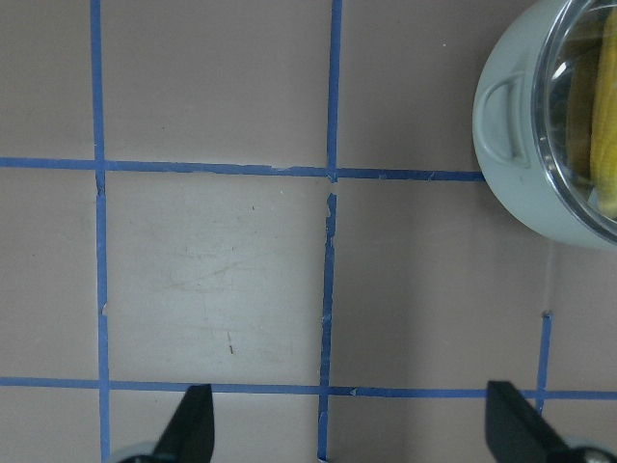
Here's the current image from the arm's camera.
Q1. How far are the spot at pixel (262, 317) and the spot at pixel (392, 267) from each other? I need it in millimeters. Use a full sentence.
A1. The vector from the spot at pixel (262, 317) to the spot at pixel (392, 267) has a length of 149 millimeters.

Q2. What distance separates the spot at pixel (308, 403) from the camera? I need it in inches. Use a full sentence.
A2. Along the camera's viewing axis, the spot at pixel (308, 403) is 19.3 inches out.

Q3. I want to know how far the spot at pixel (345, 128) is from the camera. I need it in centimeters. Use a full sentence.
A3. Seen from the camera, the spot at pixel (345, 128) lies at a depth of 45.6 centimeters.

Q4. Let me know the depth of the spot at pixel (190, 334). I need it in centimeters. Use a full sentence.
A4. Along the camera's viewing axis, the spot at pixel (190, 334) is 48.0 centimeters out.

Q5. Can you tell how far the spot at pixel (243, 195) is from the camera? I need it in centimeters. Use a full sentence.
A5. From the lens, the spot at pixel (243, 195) is about 46.2 centimeters away.

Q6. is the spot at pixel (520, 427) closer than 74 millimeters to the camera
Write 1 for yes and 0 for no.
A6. 0

